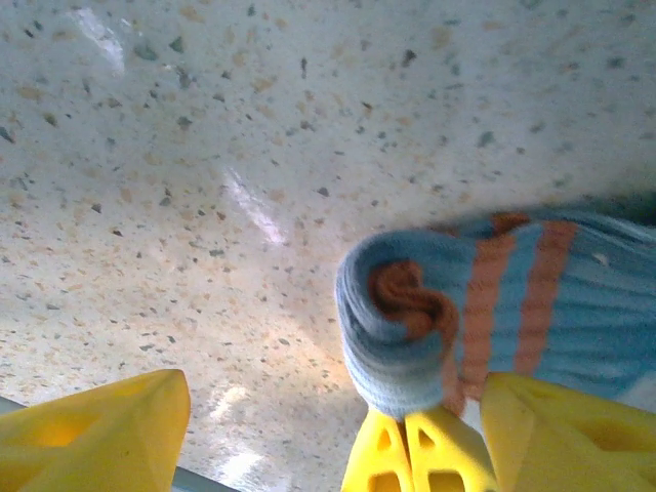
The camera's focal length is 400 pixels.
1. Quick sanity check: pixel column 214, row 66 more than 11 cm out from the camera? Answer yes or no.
no
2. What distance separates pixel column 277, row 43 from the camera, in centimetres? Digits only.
7.5
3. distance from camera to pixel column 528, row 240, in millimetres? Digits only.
111
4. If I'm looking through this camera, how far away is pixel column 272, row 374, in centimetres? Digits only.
15.6
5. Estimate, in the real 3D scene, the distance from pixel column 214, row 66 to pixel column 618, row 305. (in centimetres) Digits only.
13.6
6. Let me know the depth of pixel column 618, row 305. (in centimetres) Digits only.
12.6
